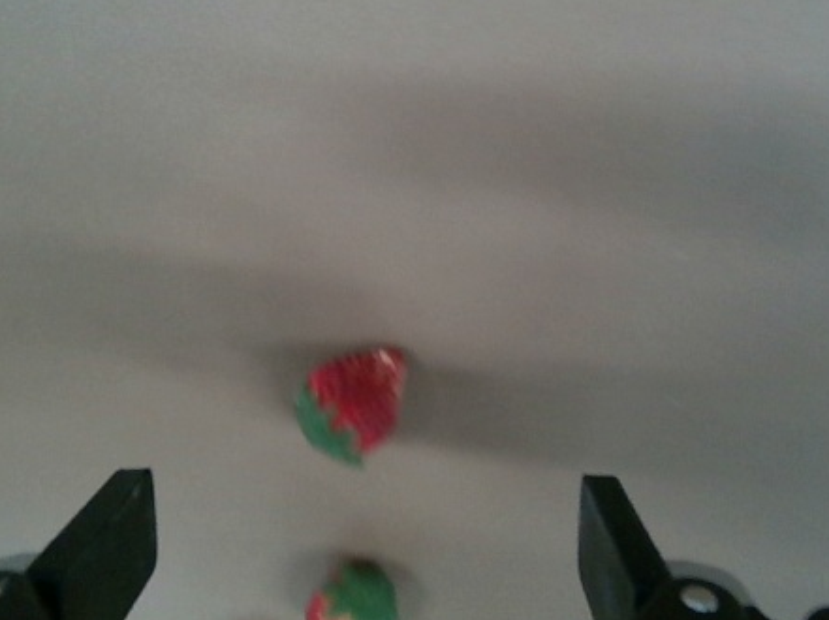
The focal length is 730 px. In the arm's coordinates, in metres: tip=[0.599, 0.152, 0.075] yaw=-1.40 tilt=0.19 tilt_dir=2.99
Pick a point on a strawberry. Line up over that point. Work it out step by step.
Strawberry: pixel (348, 404)
Going straight down, the gripper lands at: (401, 336)
Error right in the image ~ -0.016 m
Error up in the image ~ -0.014 m
Image right, in the arm's axes = (cos(yaw), sin(yaw)) = (cos(-1.40), sin(-1.40)) = (0.170, -0.985)
Image up, in the arm's axes = (-sin(yaw), cos(yaw)) = (0.985, 0.170)
Move = error right * image right + error up * image up = -0.016 * (0.170, -0.985) + (-0.014) * (0.985, 0.170) = (-0.017, 0.013) m
Goal = tip + move = (0.599, 0.152) + (-0.017, 0.013) = (0.582, 0.165) m
Length of the move = sqrt((-0.017)**2 + 0.013**2) = 0.021 m
Already lined up (within 0.02 m)? 0.021 >= 0.02, so no
